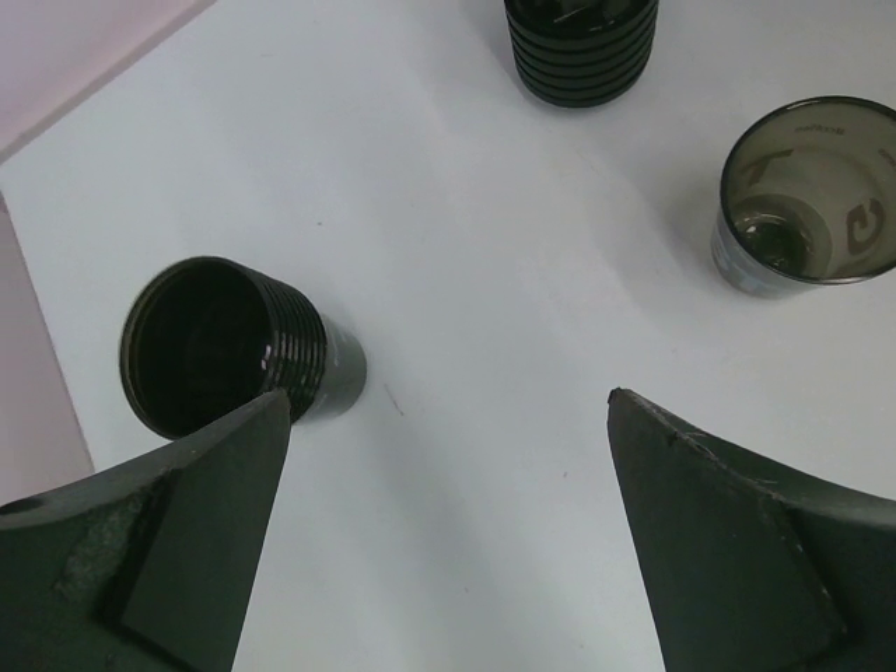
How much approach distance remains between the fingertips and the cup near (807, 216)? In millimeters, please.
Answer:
The cup near (807, 216): 170 millimeters.
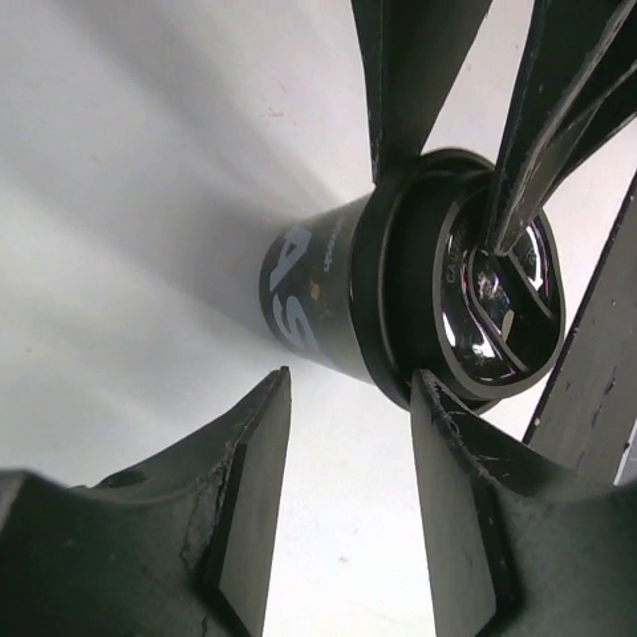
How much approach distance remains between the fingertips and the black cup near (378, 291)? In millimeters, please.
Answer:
The black cup near (378, 291): 19 millimeters.
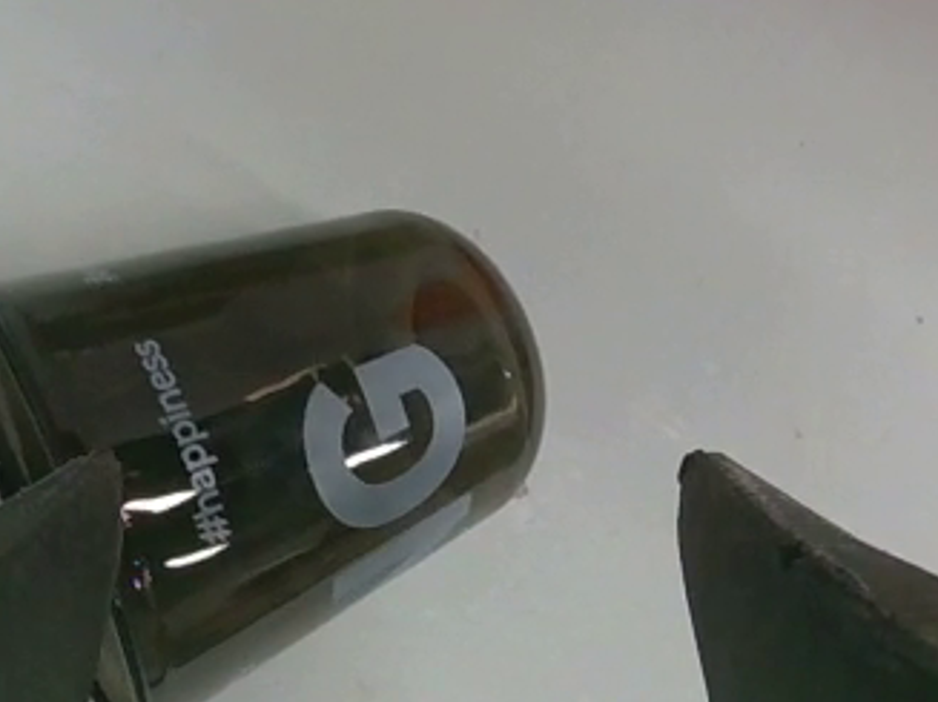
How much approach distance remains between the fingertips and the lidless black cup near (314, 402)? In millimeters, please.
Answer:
The lidless black cup near (314, 402): 27 millimeters.
